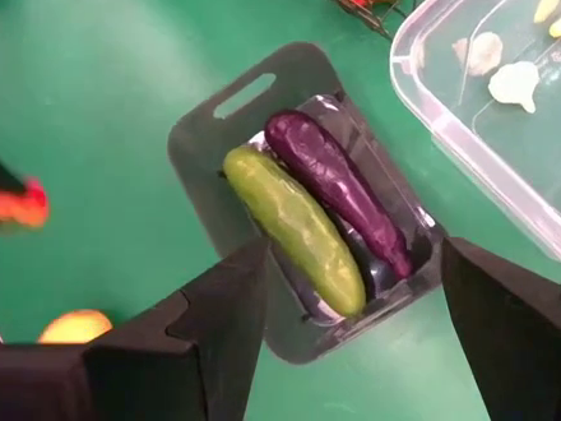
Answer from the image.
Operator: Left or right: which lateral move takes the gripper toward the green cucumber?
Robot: Left
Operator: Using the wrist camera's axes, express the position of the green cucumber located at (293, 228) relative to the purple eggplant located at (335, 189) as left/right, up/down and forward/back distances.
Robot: Left: 1.3 in, then down: 1.2 in, then back: 0.3 in
